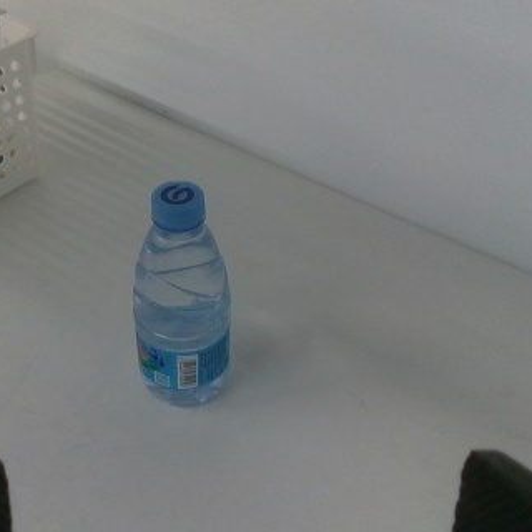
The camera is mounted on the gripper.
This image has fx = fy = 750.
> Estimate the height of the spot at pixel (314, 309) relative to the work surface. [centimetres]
0.0 centimetres
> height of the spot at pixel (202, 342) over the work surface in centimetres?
7.2 centimetres
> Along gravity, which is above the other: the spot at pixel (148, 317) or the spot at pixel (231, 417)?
The spot at pixel (148, 317)
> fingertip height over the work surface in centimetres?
31.5 centimetres
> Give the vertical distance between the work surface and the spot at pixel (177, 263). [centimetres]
13.2 centimetres
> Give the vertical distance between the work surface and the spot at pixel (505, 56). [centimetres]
16.2 centimetres
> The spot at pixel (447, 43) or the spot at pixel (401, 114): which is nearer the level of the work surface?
The spot at pixel (401, 114)
